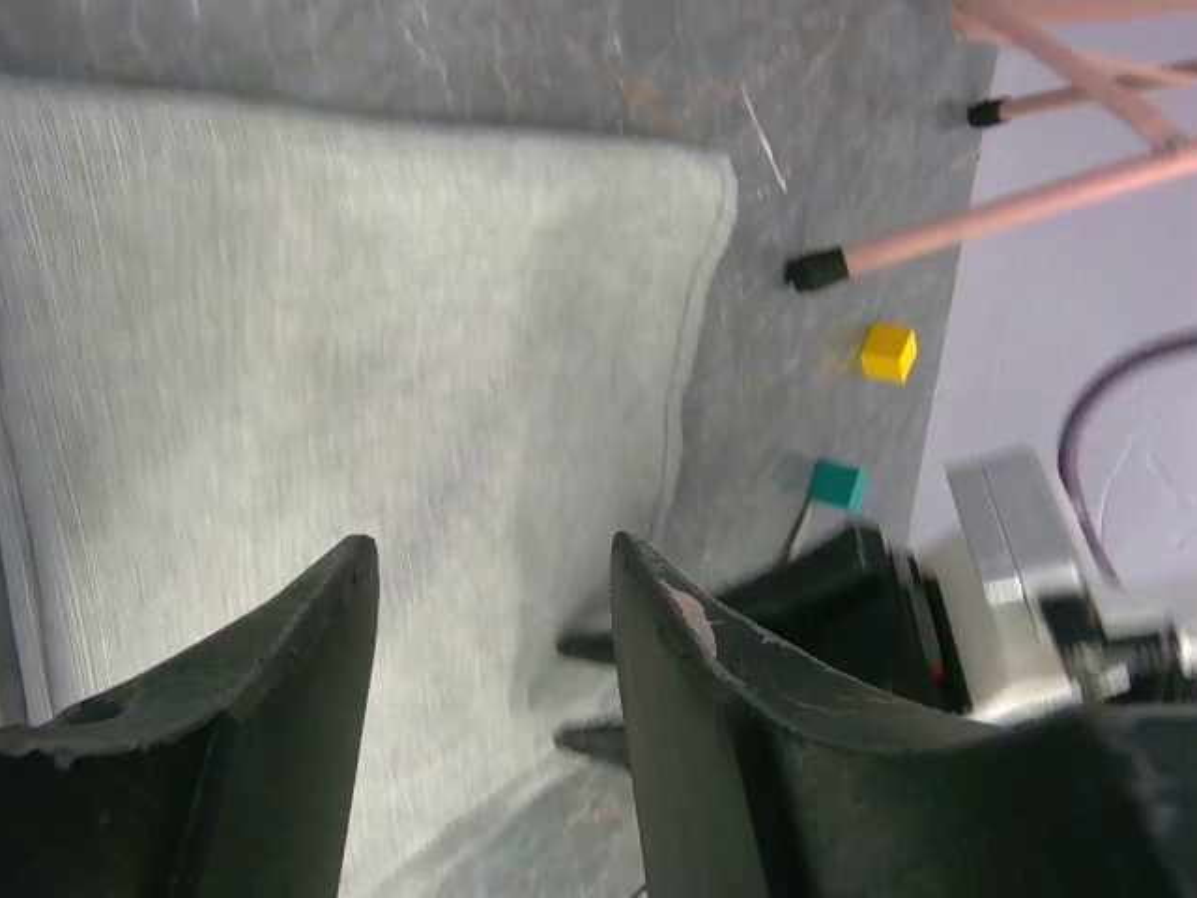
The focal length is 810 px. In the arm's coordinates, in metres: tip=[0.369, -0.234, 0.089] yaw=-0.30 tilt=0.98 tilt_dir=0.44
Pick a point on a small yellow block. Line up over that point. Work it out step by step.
Small yellow block: pixel (893, 341)
Spot straight below the gripper: (261, 469)
Offset right in the image ≈ 0.440 m
Offset up in the image ≈ -0.020 m (measured in the arm's xy plane; from this camera angle, the point appears above the landing spot)
Image right, in the arm's axes = (cos(yaw), sin(yaw)) = (cos(-0.30), sin(-0.30)) = (0.955, -0.296)
Image up, in the arm's axes = (-sin(yaw), cos(yaw)) = (0.296, 0.955)
Move = offset right · image right + offset up · image up = 0.440 · (0.955, -0.296) + (-0.020) · (0.296, 0.955) = (0.414, -0.149) m
New position = tip + move = (0.369, -0.234) + (0.414, -0.149) = (0.783, -0.383) m
Length of the move = √(0.414² + (-0.149)²) = 0.440 m
Lined up before moving (within 0.02 m)? 0.440 ≥ 0.02, so no
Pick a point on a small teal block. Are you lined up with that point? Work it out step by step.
Small teal block: pixel (836, 487)
Spot straight below the gripper: (261, 469)
Offset right in the image ≈ 0.384 m
Offset up in the image ≈ -0.103 m
Image right, in the arm's axes = (cos(yaw), sin(yaw)) = (cos(-0.30), sin(-0.30)) = (0.955, -0.296)
Image up, in the arm's axes = (-sin(yaw), cos(yaw)) = (0.296, 0.955)
Move = offset right · image right + offset up · image up = 0.384 · (0.955, -0.296) + (-0.103) · (0.296, 0.955) = (0.336, -0.212) m
New position = tip + move = (0.369, -0.234) + (0.336, -0.212) = (0.705, -0.446) m
Length of the move = √(0.336² + (-0.212)²) = 0.397 m
Lined up (within 0.02 m)? 0.397 ≥ 0.02, so no
